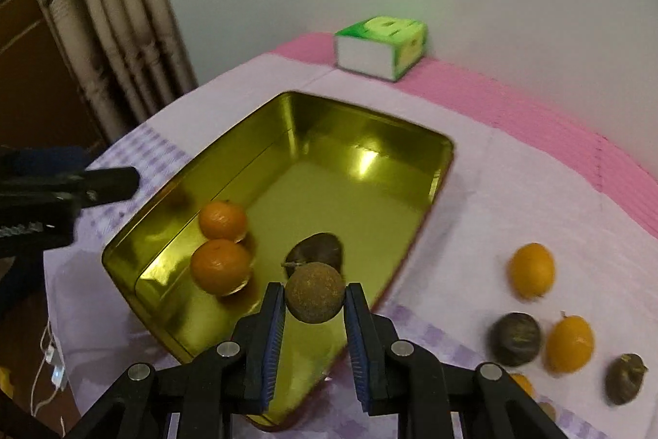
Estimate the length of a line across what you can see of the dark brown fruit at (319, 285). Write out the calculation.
Actual span ≈ 2.4 cm
Edges: (300, 320), (330, 266)
Span in the image = √((330 − 300)² + (320 − 266)²) = 62 px
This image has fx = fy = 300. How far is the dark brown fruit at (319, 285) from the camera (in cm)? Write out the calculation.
Depth = focal length × actual span / span in the image = 300 × 2.4 / 62 = 11.6 cm
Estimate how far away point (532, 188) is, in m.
0.232
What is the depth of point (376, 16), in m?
0.401
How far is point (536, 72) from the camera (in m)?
0.306
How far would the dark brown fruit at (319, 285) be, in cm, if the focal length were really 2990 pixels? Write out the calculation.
Depth = focal length × actual span / span in the image = 2990 × 2.4 / 62 = 115.7 cm
